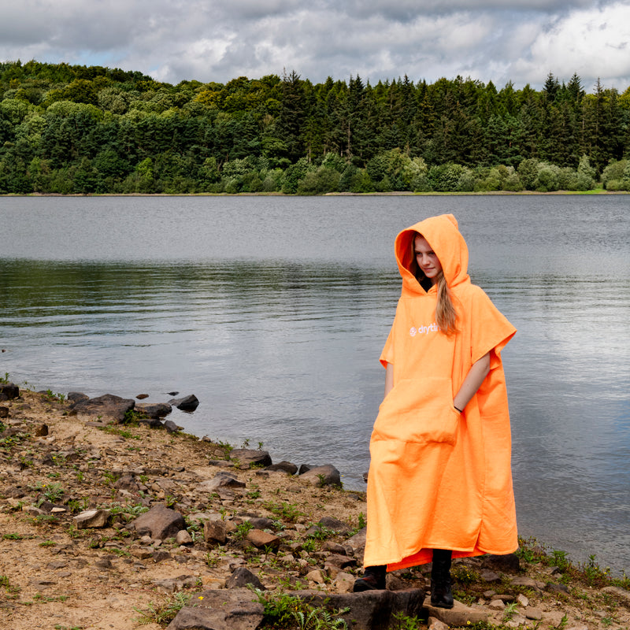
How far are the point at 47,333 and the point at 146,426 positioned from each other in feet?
29.2

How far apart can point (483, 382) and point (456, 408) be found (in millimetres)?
270

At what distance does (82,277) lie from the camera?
1203 inches

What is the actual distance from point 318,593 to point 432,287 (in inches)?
80.9

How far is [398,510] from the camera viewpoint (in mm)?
4609

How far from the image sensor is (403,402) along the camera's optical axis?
4.66 m

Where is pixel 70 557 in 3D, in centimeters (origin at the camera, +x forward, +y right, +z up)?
(521, -169, -168)

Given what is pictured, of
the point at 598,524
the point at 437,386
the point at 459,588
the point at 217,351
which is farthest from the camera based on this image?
the point at 217,351

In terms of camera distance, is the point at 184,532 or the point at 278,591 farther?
the point at 184,532

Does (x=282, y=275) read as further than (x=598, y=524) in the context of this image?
Yes

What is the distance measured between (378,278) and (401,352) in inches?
983

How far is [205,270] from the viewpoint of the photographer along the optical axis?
1309 inches

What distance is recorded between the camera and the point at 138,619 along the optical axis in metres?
4.37

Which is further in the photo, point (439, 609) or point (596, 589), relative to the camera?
point (596, 589)

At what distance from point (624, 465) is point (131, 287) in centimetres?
2116

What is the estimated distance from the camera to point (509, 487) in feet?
15.7

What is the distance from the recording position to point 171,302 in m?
23.5

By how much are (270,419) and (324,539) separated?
535cm

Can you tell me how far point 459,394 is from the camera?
15.3 ft

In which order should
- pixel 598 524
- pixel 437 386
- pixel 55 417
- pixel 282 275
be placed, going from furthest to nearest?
pixel 282 275
pixel 55 417
pixel 598 524
pixel 437 386

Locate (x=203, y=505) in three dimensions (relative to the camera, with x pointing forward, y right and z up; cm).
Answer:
(680, -101, -172)

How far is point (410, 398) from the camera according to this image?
15.3 ft

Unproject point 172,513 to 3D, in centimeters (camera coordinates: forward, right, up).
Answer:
(600, -113, -158)
